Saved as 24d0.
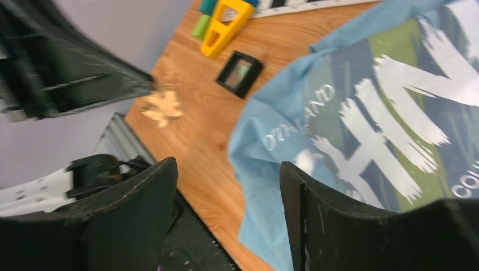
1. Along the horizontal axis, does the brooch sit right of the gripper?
no
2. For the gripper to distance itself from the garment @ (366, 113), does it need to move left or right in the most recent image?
left
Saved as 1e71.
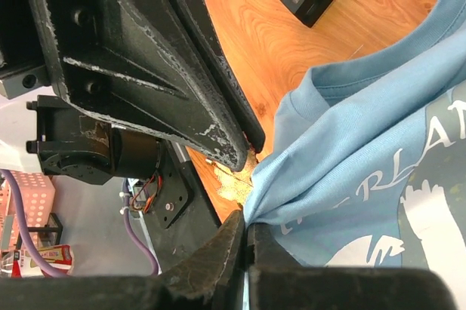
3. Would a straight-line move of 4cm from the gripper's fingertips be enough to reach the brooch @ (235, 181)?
yes
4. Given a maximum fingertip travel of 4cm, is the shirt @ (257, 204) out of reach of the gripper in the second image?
no
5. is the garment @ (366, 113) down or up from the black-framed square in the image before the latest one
down
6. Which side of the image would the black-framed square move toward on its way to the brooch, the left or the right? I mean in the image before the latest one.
left
